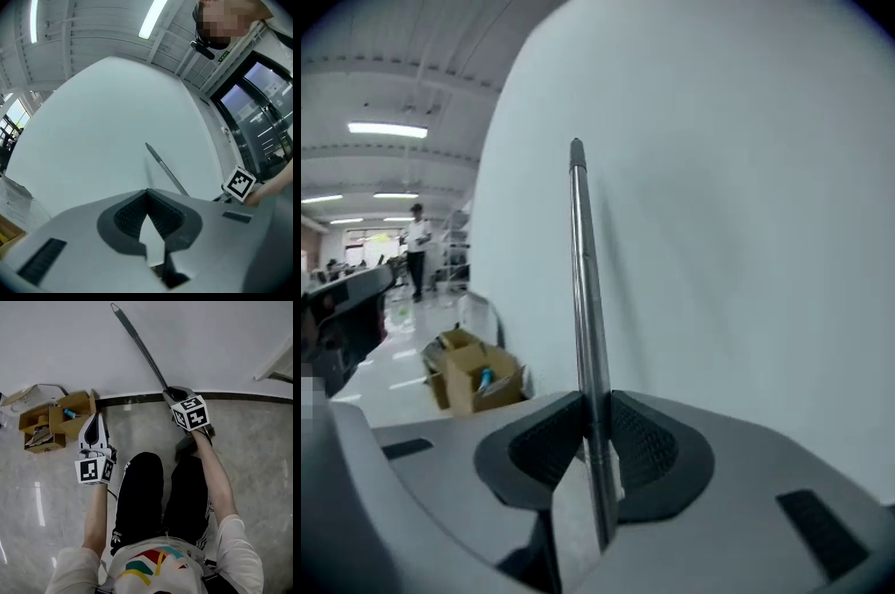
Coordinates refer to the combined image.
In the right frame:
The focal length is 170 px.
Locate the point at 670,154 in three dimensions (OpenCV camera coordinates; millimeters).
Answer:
(103, -203, 199)

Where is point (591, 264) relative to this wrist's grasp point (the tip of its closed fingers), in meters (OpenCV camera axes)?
(0.002, -0.081, 0.035)

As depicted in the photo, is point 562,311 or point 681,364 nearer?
point 681,364

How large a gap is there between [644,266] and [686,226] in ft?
0.252

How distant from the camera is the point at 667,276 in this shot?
0.732 ft

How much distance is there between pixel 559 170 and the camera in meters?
0.339

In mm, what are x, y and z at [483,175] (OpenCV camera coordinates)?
(-512, -547, 615)

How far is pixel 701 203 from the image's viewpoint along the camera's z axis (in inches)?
7.36

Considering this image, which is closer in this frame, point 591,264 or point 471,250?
point 591,264

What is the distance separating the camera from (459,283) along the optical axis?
9.978ft

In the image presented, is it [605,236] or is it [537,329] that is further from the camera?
[537,329]

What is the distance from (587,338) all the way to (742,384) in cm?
21.4

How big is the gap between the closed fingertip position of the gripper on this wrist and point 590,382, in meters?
0.015

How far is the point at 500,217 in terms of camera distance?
504 millimetres

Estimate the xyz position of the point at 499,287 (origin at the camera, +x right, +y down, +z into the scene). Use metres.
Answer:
(-0.316, -0.033, 0.523)

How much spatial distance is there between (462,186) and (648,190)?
5.563 meters

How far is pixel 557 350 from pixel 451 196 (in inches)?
229.51

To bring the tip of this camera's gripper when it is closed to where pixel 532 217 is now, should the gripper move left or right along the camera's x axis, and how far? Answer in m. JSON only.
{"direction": "left", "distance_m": 0.157}

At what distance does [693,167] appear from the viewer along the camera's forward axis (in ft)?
0.605

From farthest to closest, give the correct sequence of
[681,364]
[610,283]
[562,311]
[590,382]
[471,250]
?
[471,250] > [562,311] > [610,283] > [681,364] > [590,382]

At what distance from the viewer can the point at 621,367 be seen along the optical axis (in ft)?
0.879

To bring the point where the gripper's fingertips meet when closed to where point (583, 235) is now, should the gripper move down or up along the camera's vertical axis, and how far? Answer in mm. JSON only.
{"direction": "up", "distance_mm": 109}

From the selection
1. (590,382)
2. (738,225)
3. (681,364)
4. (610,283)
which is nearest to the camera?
(590,382)

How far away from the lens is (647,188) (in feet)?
0.742

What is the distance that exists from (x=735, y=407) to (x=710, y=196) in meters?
0.278

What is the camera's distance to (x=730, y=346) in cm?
18.1

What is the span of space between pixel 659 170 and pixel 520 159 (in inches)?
18.22
